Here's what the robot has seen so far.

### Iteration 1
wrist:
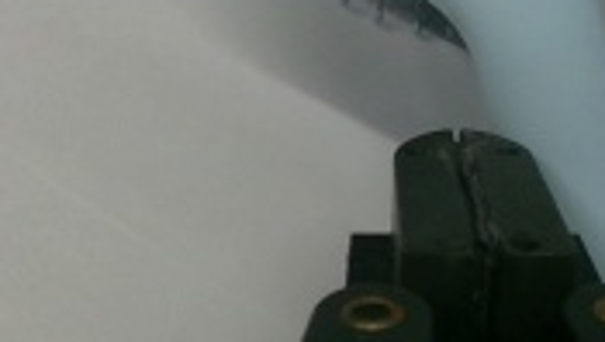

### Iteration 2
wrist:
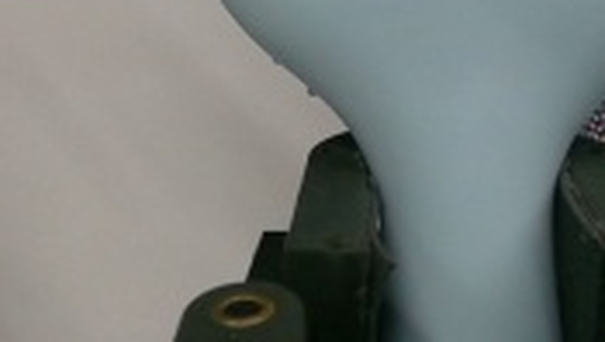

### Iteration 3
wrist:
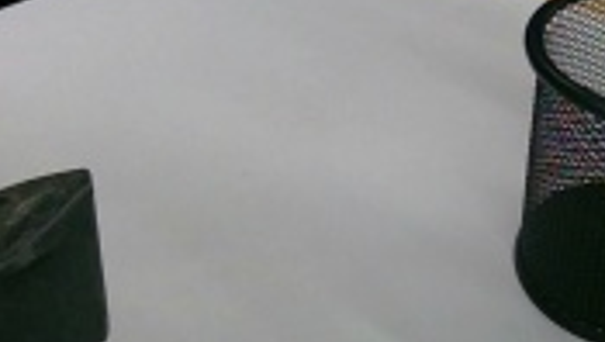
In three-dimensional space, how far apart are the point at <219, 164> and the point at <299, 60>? Estimated: 9.2 cm.
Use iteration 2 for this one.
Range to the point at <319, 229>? Roughly 7.8 cm from the viewpoint.
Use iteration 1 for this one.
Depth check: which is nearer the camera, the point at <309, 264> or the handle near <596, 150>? The handle near <596, 150> is in front.
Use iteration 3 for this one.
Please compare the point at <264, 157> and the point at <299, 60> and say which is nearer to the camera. Should be the point at <264, 157>.
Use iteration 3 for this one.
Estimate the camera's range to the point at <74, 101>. About 40.8 cm from the camera.
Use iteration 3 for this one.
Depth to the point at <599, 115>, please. Maybe 19.7 cm.
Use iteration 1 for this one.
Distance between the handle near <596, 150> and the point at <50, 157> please They're about 9.6 cm apart.
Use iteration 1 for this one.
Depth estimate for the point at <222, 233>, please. 12.9 cm, roughly.
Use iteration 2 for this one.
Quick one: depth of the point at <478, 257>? 8.1 cm or so.
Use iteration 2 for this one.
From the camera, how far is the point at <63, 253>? 27.3 cm.
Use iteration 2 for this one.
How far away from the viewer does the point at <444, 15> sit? 7.3 cm.
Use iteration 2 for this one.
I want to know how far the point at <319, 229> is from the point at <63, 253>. That's roughly 21.3 cm.
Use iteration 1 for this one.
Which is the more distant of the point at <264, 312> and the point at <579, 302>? The point at <264, 312> sits farther back.
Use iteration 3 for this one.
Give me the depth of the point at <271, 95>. Maybe 39.2 cm.
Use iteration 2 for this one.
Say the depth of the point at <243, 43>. 38.2 cm.
